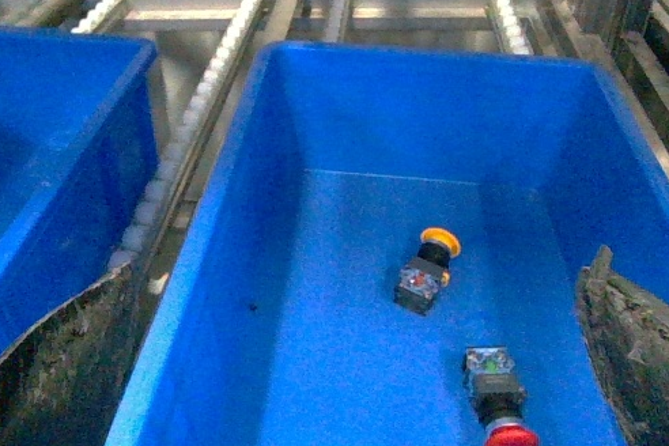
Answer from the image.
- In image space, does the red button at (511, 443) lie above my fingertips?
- no
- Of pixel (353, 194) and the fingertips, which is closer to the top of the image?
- pixel (353, 194)
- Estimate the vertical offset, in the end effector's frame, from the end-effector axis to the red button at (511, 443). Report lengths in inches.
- 11.5 in down
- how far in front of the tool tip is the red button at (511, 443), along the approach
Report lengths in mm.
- ~154 mm
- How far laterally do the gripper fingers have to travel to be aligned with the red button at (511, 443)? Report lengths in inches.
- 5.3 in right
